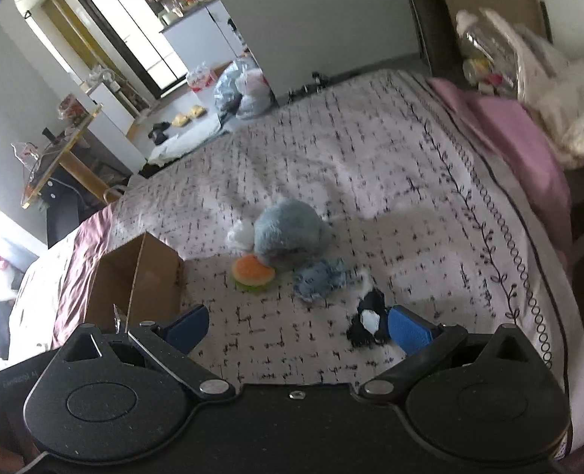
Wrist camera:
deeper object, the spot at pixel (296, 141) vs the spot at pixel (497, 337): The spot at pixel (296, 141)
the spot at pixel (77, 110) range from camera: 813 millimeters
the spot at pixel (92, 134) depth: 1319 millimeters
